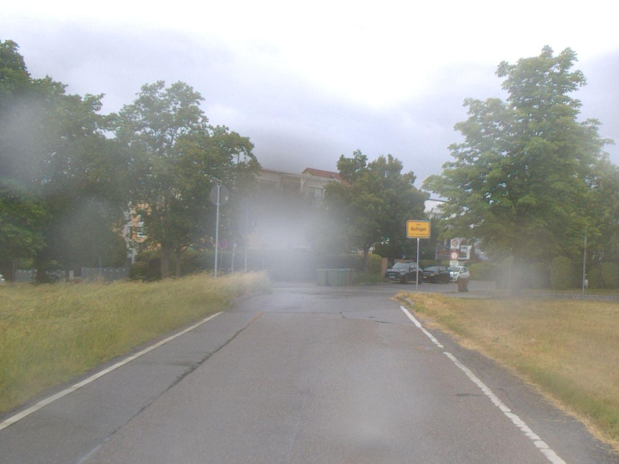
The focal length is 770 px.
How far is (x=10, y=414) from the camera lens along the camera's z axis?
7.72 meters

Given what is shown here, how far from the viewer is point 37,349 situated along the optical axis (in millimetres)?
10122

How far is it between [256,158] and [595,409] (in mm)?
33709

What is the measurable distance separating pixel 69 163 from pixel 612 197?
106 feet

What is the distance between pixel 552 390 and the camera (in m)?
8.58

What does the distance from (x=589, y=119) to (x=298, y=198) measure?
3619cm

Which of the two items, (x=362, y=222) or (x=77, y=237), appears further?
(x=362, y=222)

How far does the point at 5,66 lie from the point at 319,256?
87.1 ft

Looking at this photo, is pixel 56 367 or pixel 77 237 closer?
pixel 56 367

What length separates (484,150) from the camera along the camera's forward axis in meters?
30.5

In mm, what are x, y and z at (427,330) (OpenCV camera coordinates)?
(2297, 1831, 14868)

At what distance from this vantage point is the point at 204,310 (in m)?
18.5

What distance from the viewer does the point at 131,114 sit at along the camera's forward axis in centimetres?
3990

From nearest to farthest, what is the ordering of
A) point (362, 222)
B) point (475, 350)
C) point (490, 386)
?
point (490, 386), point (475, 350), point (362, 222)

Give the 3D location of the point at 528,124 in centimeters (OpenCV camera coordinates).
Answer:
(949, -444, 3281)

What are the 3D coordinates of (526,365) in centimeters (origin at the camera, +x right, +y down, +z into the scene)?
(287, 168, 999)

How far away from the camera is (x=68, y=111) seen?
42.4 metres

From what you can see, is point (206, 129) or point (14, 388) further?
point (206, 129)

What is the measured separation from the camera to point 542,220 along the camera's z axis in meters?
28.4

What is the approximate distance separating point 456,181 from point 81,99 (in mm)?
24040

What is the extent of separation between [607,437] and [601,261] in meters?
51.4

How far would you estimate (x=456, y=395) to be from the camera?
8.02 metres

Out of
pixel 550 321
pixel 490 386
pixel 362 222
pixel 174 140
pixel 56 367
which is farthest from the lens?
pixel 362 222
